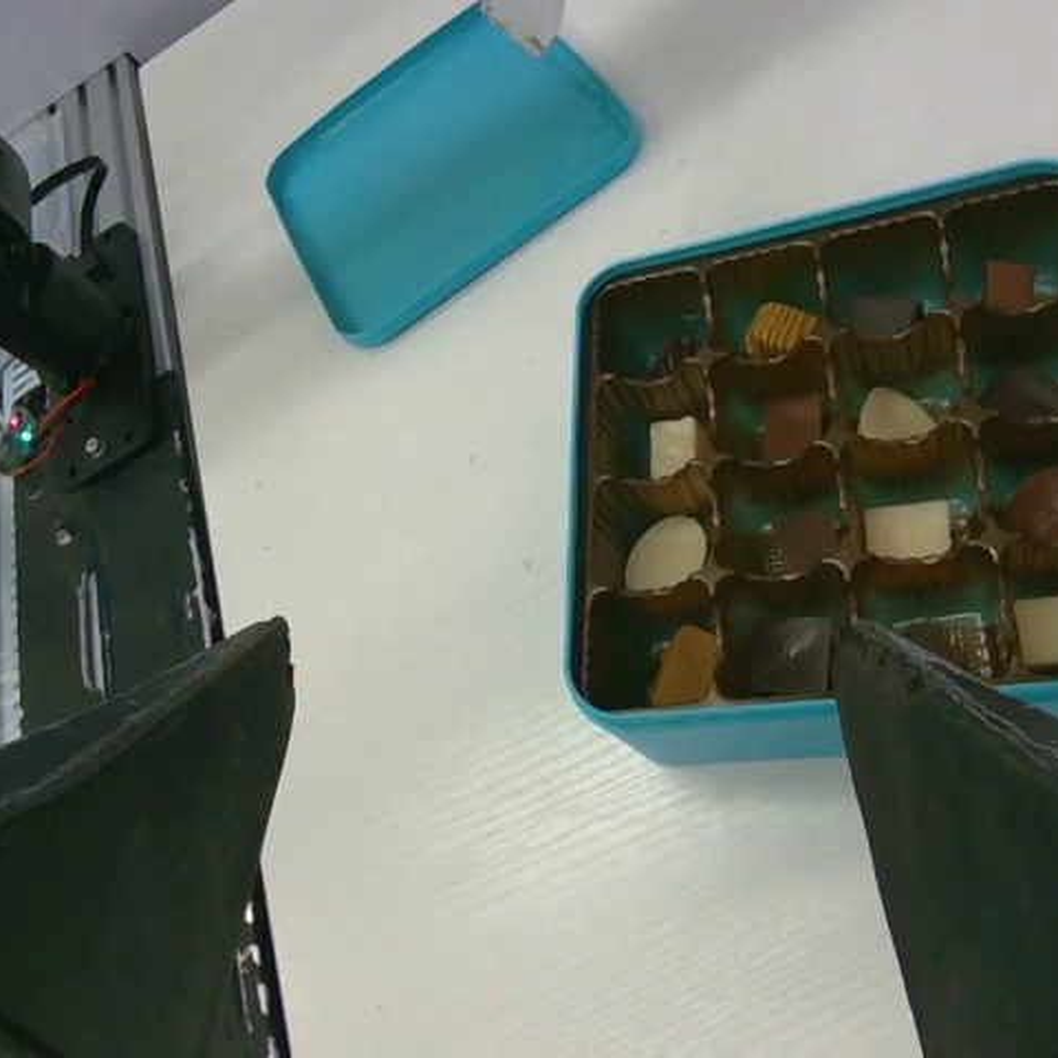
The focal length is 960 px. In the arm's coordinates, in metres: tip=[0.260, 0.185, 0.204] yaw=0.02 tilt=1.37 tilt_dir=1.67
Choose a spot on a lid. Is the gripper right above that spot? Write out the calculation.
Lid: at (488, 133)
Spot straight below the gripper: (782, 836)
Gap right in the image ≈ -0.121 m
Gap up in the image ≈ 0.381 m
Image right, in the arm's axes = (cos(yaw), sin(yaw)) = (cos(0.02), sin(0.02)) = (1.000, 0.020)
Image up, in the arm's axes = (-sin(yaw), cos(yaw)) = (-0.020, 1.000)
Move = gap right * image right + gap up * image up = -0.121 * (1.000, 0.020) + 0.381 * (-0.020, 1.000) = (-0.129, 0.379) m
Goal = tip + move = (0.260, 0.185) + (-0.129, 0.379) = (0.131, 0.564) m
Distance to move = sqrt((-0.129)^2 + 0.379^2) = 0.400 m
Lined up (within 0.02 m)? 0.400 >= 0.02, so no
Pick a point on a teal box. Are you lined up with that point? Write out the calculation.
Teal box: at (915, 243)
Spot straight below the gripper: (782, 836)
Gap right in the image ≈ 0.075 m
Gap up in the image ≈ 0.193 m
Image right, in the arm's axes = (cos(yaw), sin(yaw)) = (cos(0.02), sin(0.02)) = (1.000, 0.020)
Image up, in the arm's axes = (-sin(yaw), cos(yaw)) = (-0.020, 1.000)
Move = gap right * image right + gap up * image up = 0.075 * (1.000, 0.020) + 0.193 * (-0.020, 1.000) = (0.071, 0.195) m
Goal = tip + move = (0.260, 0.185) + (0.071, 0.195) = (0.331, 0.380) m
Distance to move = sqrt(0.071^2 + 0.195^2) = 0.208 m
Lined up (within 0.02 m)? 0.208 >= 0.02, so no
